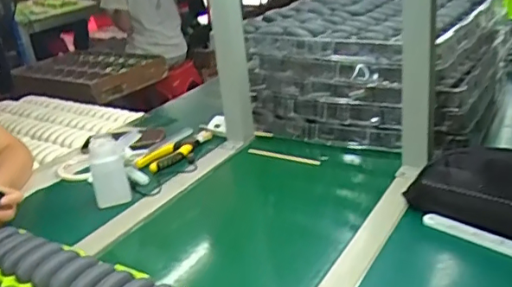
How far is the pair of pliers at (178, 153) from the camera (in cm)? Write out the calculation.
Edge pixels: (138, 169), (211, 131)
Real size across the line of sight: about 15.7 cm
Size in the image = sqrt((211 - 138)^2 + (169 - 131)^2) = 82 px
Focal length: about 530 px
Distance = focal length * real size / size in the image = 530 * 15.7 / 82 = 101.5 cm
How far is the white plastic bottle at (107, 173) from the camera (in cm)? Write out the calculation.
Edge pixels: (101, 137), (114, 206)
Real size across the line of sight: about 11.2 cm
Size in the image = sqrt((114 - 101)^2 + (206 - 137)^2) = 70 px
Distance = focal length * real size / size in the image = 530 * 11.2 / 70 = 84.8 cm
